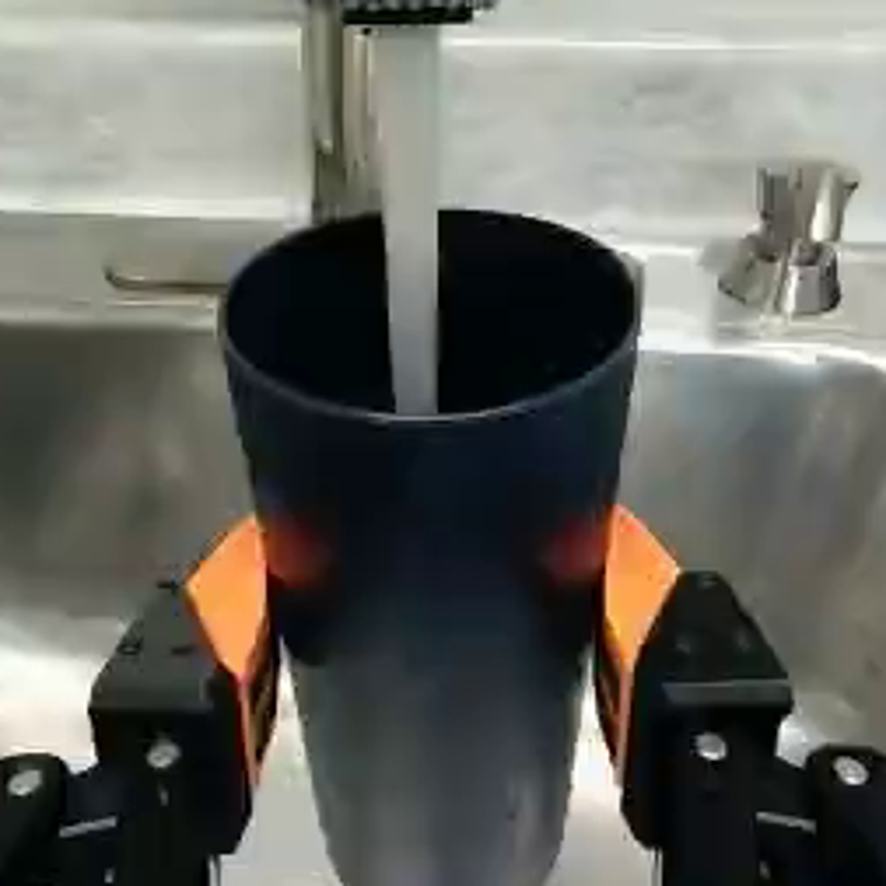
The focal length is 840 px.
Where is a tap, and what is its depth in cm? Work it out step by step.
Position in the image: (782, 267)
Edge pixels: (775, 309), (798, 164)
Apparent span = √((798 - 775)² + (309 - 164)²) = 147 px
Actual span ≈ 6.4 cm
Depth = focal length × actual span / apparent span = 840 × 6.4 / 147 = 36.6 cm
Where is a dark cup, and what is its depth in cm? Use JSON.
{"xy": [432, 541], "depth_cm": 12.6}
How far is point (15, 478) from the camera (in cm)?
42.0
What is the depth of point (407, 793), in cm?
16.7
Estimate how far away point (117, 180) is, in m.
0.47
